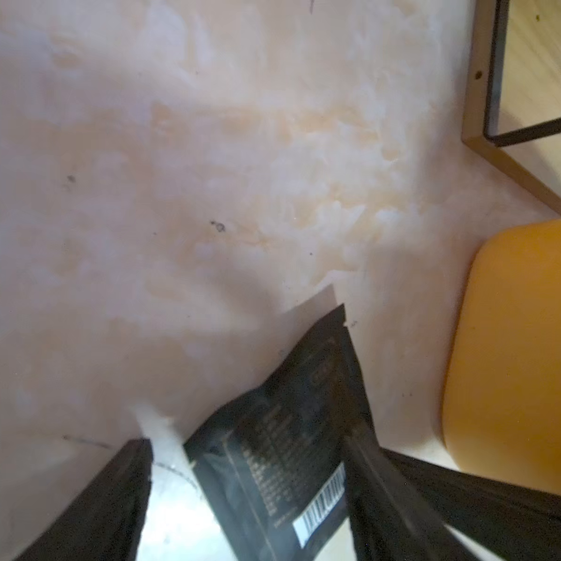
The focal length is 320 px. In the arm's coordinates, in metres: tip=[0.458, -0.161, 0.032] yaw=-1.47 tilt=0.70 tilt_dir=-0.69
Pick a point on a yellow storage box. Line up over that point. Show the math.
Yellow storage box: pixel (521, 340)
Going straight down, the gripper lands at: (224, 437)
Gap right in the picture ≈ 0.136 m
Gap up in the picture ≈ 0.022 m
Picture right, in the arm's axes = (cos(yaw), sin(yaw)) = (cos(-1.47), sin(-1.47)) = (0.101, -0.995)
Picture up, in the arm's axes = (-sin(yaw), cos(yaw)) = (0.995, 0.101)
Move = gap right × picture right + gap up × picture up = 0.136 × (0.101, -0.995) + 0.022 × (0.995, 0.101) = (0.036, -0.133) m
Target = tip + move = (0.458, -0.161) + (0.036, -0.133) = (0.494, -0.294) m
Distance to move = √(0.036² + (-0.133)²) = 0.138 m
Lined up to begin with (within 0.02 m)? 0.138 ≥ 0.02, so no
